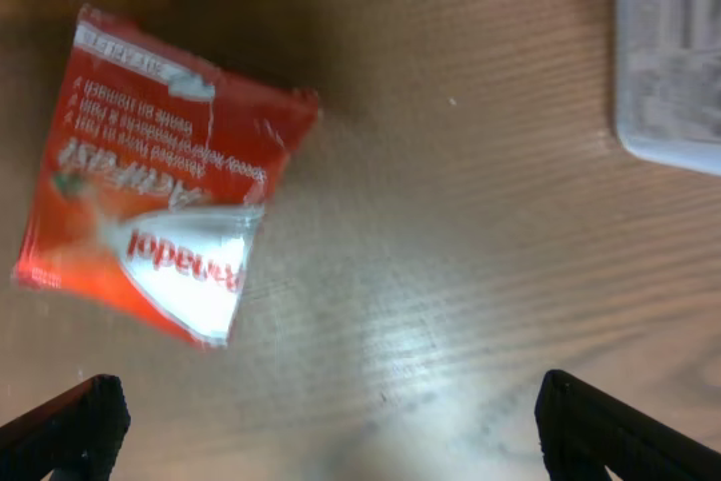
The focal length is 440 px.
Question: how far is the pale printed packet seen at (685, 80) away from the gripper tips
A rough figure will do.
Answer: 14 cm

